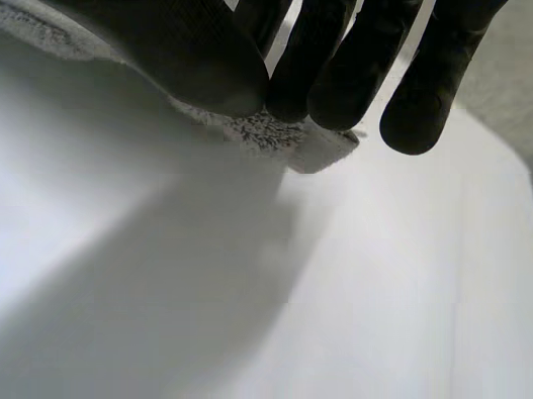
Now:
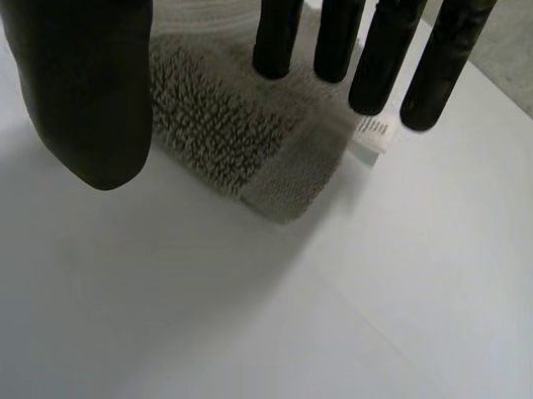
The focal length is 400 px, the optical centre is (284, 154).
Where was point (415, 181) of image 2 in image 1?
[352, 206]
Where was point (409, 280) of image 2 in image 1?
[338, 279]
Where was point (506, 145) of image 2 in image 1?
[448, 160]
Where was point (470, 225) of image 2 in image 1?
[396, 235]
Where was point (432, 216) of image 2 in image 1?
[362, 232]
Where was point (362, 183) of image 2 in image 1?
[308, 214]
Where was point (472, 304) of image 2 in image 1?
[387, 292]
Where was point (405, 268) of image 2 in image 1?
[335, 271]
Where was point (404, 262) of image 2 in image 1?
[335, 267]
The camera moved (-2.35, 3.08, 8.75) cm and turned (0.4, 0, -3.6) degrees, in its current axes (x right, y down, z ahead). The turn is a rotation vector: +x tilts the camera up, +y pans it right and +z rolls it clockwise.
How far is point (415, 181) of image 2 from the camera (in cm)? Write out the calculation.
Same point in image 1: (352, 206)
Lens distortion: small
Without the rotation = (352, 206) rotated by (-0.4, 0, 3.6) degrees = (349, 213)
Disparity in x = 349 - 415 = -66 px
Pixels from centre = 349 - 284 = 65 px
Depth = (focal length × move right - pixels from centre × move ahead) / disparity = (400 × (-2.35) - 65 × 8.75) / (-66) = (-940 - 568.75) / (-66) = -1508.75 / (-66) = 22.9 cm
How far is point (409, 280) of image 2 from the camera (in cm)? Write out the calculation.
Same point in image 1: (338, 279)
Lens distortion: small
Without the rotation = (338, 279) rotated by (-0.4, 0, 3.6) degrees = (330, 285)
Disparity in x = 330 - 409 = -79 px
Pixels from centre = 330 - 284 = 46 px
Depth = (focal length × move right - pixels from centre × move ahead) / disparity = (400 × (-2.35) - 46 × 8.75) / (-79) = (-940 - 402.5) / (-79) = -1342.5 / (-79) = 17.0 cm
